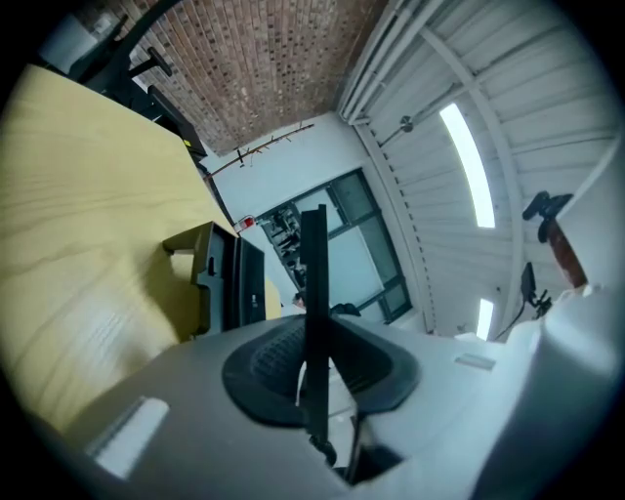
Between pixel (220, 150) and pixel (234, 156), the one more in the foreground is pixel (220, 150).
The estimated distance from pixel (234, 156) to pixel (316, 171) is 131 centimeters.
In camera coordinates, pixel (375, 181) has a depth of 236 centimeters.
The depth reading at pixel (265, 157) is 201 centimeters.
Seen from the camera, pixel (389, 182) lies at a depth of 221 centimeters.
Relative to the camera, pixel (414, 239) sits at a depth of 241 centimeters.
